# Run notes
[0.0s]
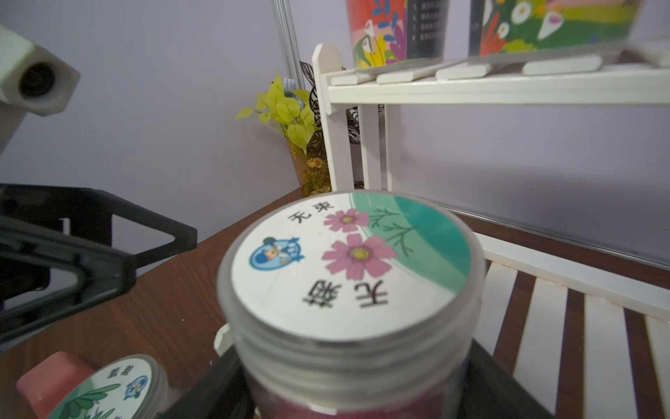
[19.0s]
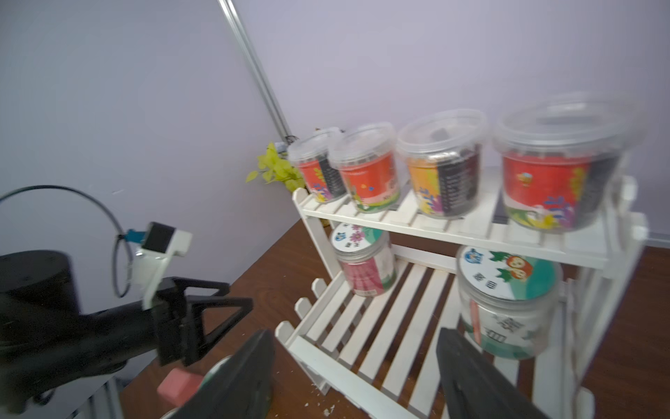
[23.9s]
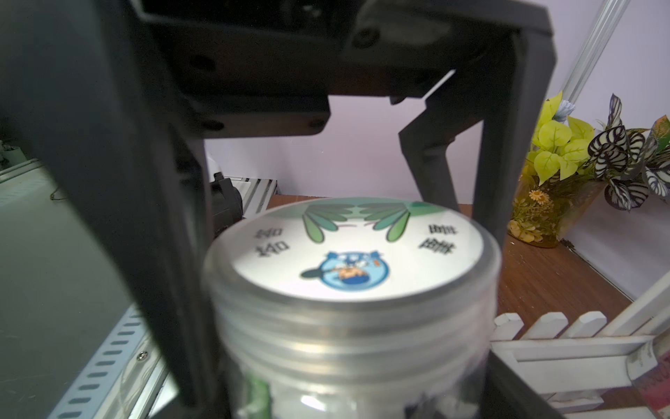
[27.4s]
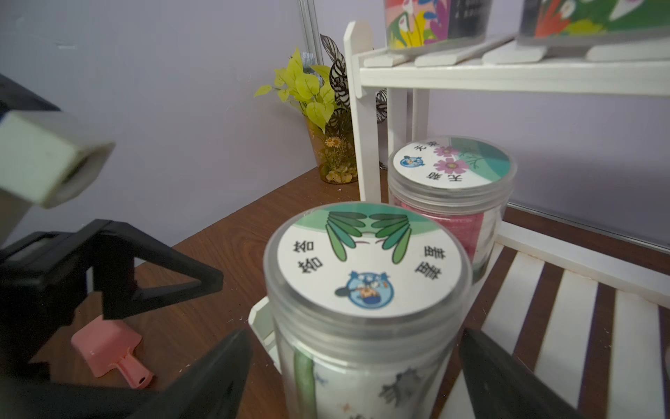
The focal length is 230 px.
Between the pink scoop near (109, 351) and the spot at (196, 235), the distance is 28.2 cm.
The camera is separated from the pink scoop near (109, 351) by 31.3 cm.
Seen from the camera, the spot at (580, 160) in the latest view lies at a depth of 39.5 cm.
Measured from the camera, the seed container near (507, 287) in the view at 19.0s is 20.8 cm away.
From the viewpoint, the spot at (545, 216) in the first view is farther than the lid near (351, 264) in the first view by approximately 38.6 cm.
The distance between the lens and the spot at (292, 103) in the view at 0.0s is 48.6 cm.
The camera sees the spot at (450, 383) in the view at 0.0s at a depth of 6.3 cm.
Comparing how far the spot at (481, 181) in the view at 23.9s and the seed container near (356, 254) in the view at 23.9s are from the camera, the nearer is the seed container near (356, 254) in the view at 23.9s.
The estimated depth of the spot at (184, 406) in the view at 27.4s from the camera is 5.9 cm.
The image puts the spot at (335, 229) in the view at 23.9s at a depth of 7.6 cm.
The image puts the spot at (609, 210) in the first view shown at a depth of 38.6 cm.
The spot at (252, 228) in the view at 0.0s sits 8.1 cm from the camera.
